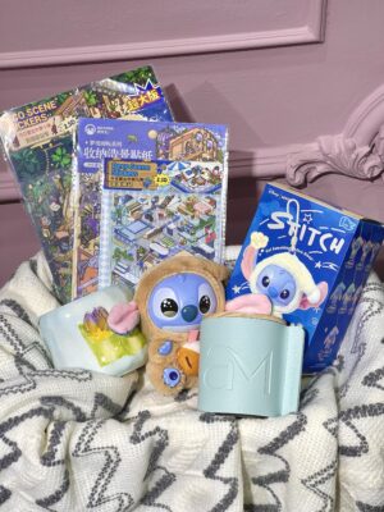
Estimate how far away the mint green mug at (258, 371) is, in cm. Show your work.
Edge pixels: (199, 365), (302, 365)
Actual size ≈ 10.3 cm
Size in the image = 302 − 199 = 103 px
Focal length ≈ 950 px
Depth = focal length × actual size ÷ size in the image = 950 × 10.3 ÷ 103 = 95.0 cm
